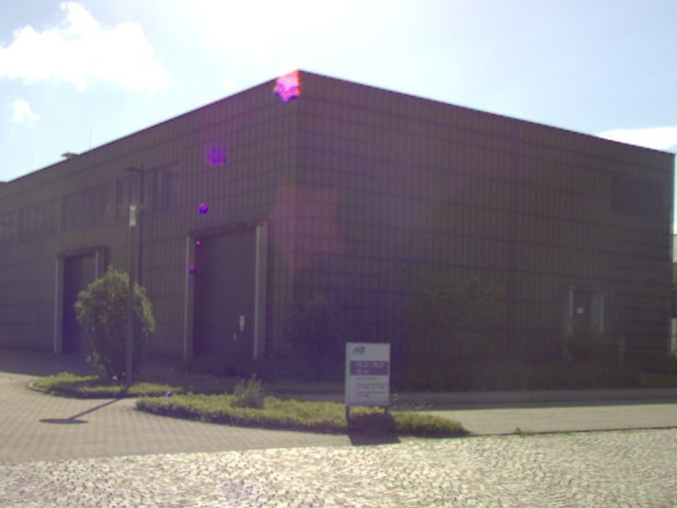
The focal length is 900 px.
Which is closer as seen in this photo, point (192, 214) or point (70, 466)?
point (70, 466)

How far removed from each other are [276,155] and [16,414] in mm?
18695

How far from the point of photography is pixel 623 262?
43.8 metres

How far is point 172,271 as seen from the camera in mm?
37432

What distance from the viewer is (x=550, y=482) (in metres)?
10.3

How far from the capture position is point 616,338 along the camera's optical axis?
43122 millimetres

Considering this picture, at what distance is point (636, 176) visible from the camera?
44.9 meters

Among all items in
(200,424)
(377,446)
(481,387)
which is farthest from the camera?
(481,387)

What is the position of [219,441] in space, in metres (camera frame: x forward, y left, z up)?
(12.46, 1.66, -2.56)

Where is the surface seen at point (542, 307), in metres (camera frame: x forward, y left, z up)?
(40.01, -8.36, -2.23)

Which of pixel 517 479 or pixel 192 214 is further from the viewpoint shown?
pixel 192 214

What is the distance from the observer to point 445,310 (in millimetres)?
28267

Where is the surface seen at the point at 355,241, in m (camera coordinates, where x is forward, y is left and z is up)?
(33.15, -0.52, 0.41)

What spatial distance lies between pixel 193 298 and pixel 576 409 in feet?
57.7

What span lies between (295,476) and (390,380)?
5550 millimetres

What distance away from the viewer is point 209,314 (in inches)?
1401

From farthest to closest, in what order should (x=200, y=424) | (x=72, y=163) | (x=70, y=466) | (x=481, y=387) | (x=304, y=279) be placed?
(x=72, y=163) > (x=304, y=279) > (x=481, y=387) > (x=200, y=424) > (x=70, y=466)

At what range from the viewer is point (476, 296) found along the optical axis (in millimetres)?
29414

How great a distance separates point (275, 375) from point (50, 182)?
28291mm

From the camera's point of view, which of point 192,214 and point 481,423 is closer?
point 481,423

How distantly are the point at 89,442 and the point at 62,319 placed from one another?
35.6 m

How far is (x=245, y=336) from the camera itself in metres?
33.5

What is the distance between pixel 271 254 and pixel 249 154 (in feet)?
13.2
